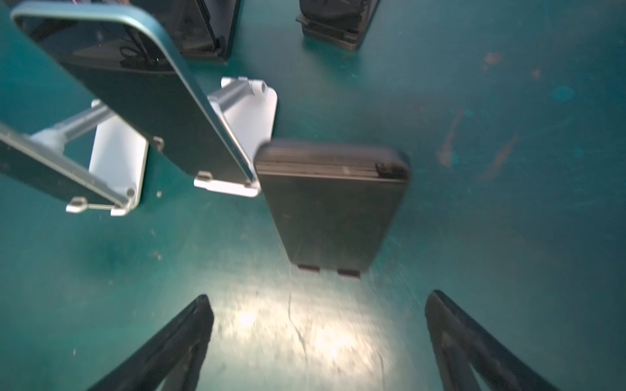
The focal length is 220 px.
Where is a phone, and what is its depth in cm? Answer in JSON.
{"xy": [333, 188], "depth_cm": 10.2}
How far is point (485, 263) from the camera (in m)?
0.196
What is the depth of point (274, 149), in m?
0.094
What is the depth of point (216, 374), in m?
0.210
